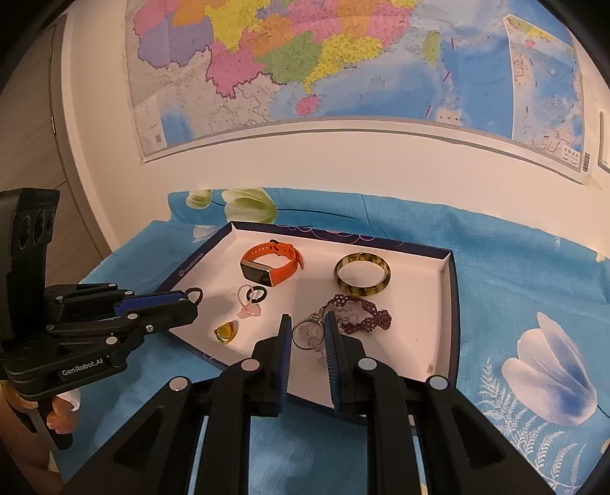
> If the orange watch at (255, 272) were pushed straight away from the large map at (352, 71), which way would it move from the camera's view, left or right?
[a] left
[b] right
[a]
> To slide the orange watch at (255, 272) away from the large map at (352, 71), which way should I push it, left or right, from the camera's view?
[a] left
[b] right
[a]
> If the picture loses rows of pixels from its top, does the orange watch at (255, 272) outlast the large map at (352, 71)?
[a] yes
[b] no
[a]
